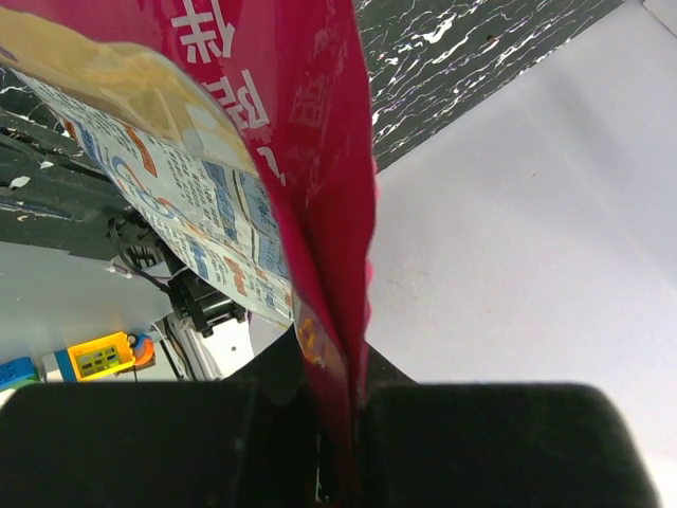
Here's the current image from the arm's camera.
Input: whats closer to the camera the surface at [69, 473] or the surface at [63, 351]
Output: The surface at [69, 473]
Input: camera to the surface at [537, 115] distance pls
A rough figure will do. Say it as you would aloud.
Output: Seventy-one centimetres
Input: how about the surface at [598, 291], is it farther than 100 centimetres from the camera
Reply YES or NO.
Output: NO
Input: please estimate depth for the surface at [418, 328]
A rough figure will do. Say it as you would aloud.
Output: Seventy-three centimetres
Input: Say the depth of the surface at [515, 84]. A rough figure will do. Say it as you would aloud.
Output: Seventy-one centimetres
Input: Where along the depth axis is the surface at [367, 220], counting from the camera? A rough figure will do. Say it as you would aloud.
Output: Eight centimetres
